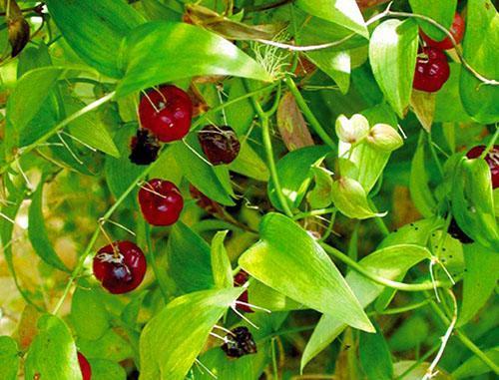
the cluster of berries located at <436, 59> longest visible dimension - 1.5 centimetres
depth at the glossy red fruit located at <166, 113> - 23.2 centimetres
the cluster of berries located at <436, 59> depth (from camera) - 25.3 centimetres
